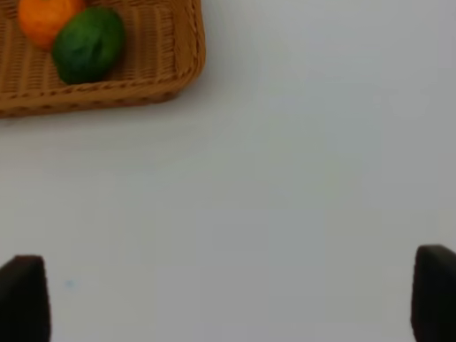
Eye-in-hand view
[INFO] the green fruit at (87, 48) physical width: 6.0 centimeters
